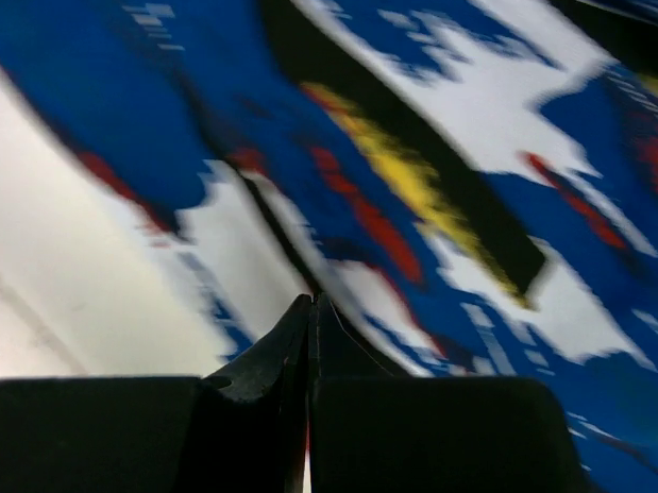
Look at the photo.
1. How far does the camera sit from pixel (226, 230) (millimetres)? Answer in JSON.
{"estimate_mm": 169}
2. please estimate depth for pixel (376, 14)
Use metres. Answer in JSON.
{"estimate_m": 0.129}
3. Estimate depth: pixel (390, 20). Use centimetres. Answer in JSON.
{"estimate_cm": 12.9}
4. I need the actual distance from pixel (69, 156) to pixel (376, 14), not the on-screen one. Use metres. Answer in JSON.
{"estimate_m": 0.141}
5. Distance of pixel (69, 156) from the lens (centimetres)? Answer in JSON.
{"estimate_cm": 18.0}
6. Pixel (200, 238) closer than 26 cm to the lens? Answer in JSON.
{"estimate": true}
